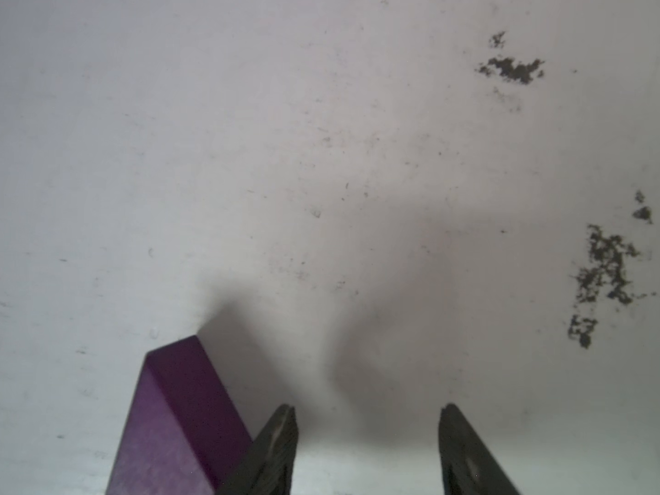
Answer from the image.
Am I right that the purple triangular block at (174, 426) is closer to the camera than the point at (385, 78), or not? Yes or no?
yes
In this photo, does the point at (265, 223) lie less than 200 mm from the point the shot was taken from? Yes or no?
yes
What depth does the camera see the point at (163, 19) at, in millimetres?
about 135 mm
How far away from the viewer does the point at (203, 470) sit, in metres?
about 0.091 m
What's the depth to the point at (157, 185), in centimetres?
about 12.7 cm
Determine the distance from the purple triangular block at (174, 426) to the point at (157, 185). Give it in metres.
about 0.080 m
